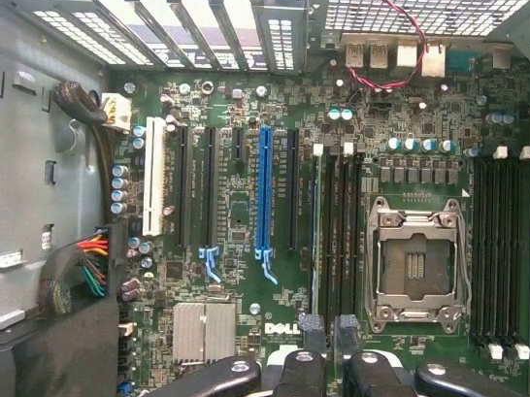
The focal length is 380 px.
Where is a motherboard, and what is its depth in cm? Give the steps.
Position in the image: (281, 199)
Opposite edges: (130, 228), (528, 224)
Size in the image = √((528 − 130)² + (228 − 224)²) = 398 px
Physical size ≈ 30.8 cm
Distance from the camera = focal length × physical size ÷ size in the image = 380 × 30.8 ÷ 398 = 29.4 cm
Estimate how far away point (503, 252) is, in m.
0.29
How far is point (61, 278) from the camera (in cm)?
22.1
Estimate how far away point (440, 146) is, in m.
0.30
